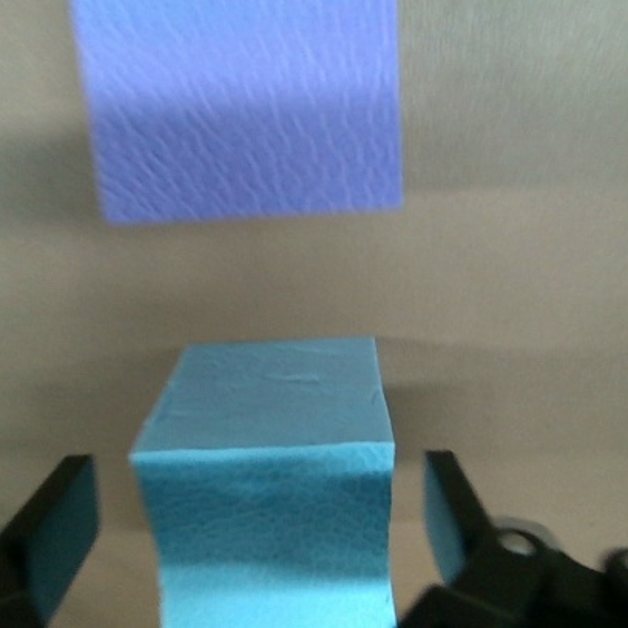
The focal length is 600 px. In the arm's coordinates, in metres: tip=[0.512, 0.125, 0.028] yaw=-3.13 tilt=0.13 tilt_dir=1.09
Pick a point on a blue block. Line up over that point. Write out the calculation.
Blue block: pixel (261, 457)
Where the gripper would land: (262, 477)
Gap right in the image: about 0.004 m
Gap up in the image: about 0.028 m
Image right, in the arm's axes = (cos(yaw), sin(yaw)) = (cos(-3.13), sin(-3.13)) = (-1.000, -0.012)
Image up, in the arm's axes = (-sin(yaw), cos(yaw)) = (0.012, -1.000)
Move = gap right * image right + gap up * image up = 0.004 * (-1.000, -0.012) + 0.028 * (0.012, -1.000) = (-0.004, -0.028) m
New position = tip + move = (0.512, 0.125) + (-0.004, -0.028) = (0.508, 0.097) m
Distance to move = sqrt((-0.004)^2 + (-0.028)^2) = 0.028 m
Already lined up (within 0.02 m)? 0.028 >= 0.02, so no
